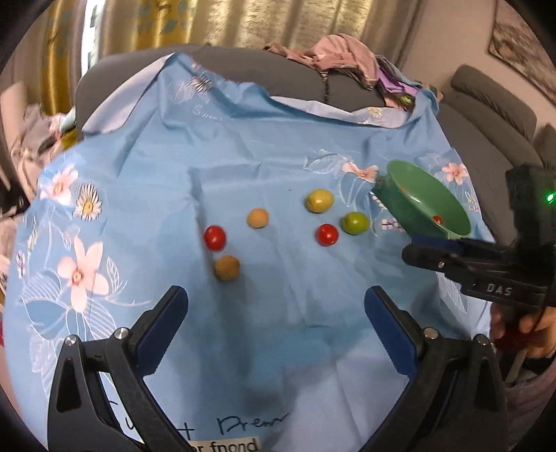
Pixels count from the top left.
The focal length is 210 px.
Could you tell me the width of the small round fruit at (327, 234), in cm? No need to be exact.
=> Around 3 centimetres, I'd say.
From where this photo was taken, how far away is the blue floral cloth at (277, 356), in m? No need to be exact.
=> Approximately 0.15 metres.
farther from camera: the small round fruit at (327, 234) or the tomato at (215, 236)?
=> The small round fruit, I'd say.
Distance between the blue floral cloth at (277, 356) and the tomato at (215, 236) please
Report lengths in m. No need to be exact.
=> About 0.14 metres.
